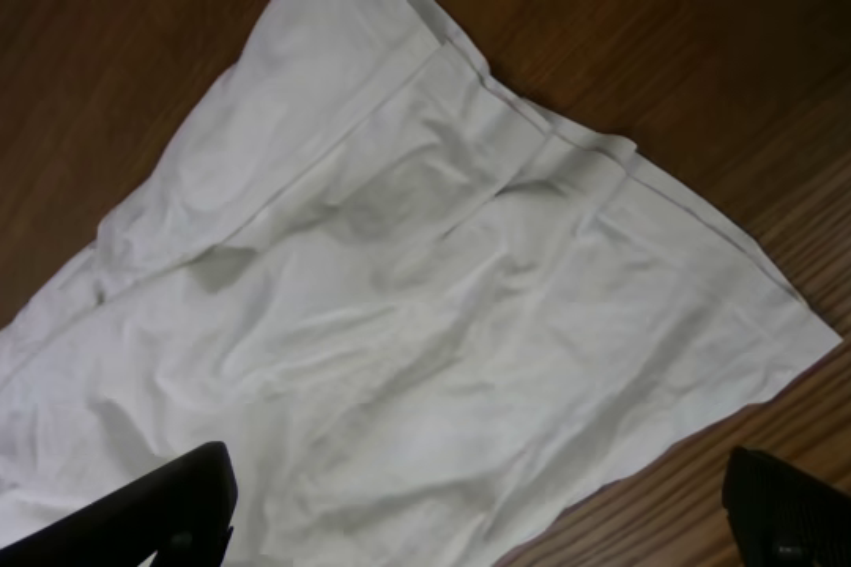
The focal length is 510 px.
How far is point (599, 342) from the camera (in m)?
0.285
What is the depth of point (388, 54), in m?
0.280
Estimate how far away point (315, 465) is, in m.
0.336
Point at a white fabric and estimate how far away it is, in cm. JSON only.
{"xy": [405, 292], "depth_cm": 30.2}
